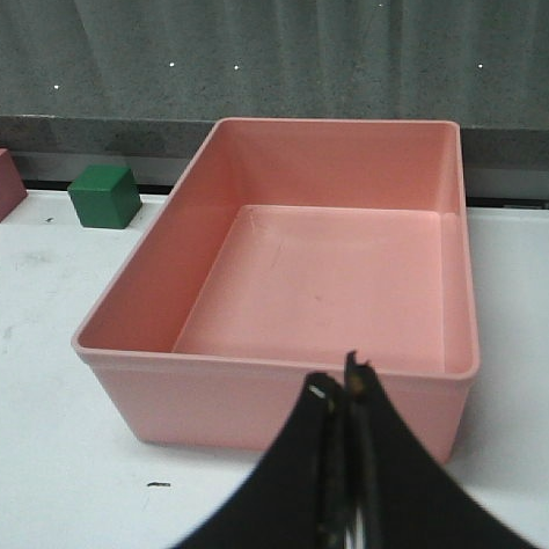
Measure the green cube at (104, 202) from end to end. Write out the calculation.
True size ≈ 6.6 cm
Opposite edges: (104, 166), (104, 227)
Size in the image = 227 − 166 = 61 px
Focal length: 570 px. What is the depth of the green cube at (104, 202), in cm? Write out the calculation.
Distance = focal length × true size ÷ size in the image = 570 × 6.6 ÷ 61 = 61.7 cm
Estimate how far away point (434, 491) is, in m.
0.07
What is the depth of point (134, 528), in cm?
35.8
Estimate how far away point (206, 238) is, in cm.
53.5
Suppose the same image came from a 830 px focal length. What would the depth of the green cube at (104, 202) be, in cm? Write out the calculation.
Distance = focal length × true size ÷ size in the image = 830 × 6.6 ÷ 61 = 89.8 cm
